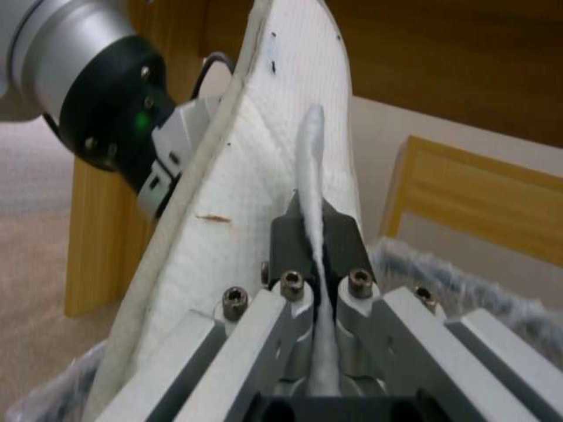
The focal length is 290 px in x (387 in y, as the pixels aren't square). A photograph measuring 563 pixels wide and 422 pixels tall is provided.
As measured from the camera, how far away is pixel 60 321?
2.073 ft

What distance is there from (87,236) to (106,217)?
49mm

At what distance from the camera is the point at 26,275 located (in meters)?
0.737

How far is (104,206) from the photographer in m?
0.645

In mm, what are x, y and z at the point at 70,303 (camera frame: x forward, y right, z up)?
(633, -476, -159)

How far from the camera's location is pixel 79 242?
0.615m

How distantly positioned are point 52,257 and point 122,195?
1.138 feet

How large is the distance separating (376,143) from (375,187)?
0.112 metres

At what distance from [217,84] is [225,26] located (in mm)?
319

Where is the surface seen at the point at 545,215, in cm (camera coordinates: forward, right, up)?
(35.8, 33.5, -0.5)

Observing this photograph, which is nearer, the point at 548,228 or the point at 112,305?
the point at 548,228

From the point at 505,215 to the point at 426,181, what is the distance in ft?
0.340

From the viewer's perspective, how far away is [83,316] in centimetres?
66.0

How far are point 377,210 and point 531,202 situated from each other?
0.635m

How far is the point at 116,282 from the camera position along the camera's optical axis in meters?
0.737

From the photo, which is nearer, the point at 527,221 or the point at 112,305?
the point at 527,221

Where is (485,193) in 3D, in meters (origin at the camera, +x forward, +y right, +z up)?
(0.374, 0.270, 0.016)

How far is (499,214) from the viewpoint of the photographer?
14.95 inches

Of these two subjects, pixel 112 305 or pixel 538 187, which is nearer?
pixel 538 187

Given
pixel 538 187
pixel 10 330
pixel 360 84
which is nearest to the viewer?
pixel 538 187

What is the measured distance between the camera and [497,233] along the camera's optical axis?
39.6cm

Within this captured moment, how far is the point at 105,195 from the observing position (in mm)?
644

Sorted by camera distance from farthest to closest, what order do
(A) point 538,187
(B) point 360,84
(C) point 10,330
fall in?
(B) point 360,84 > (C) point 10,330 > (A) point 538,187
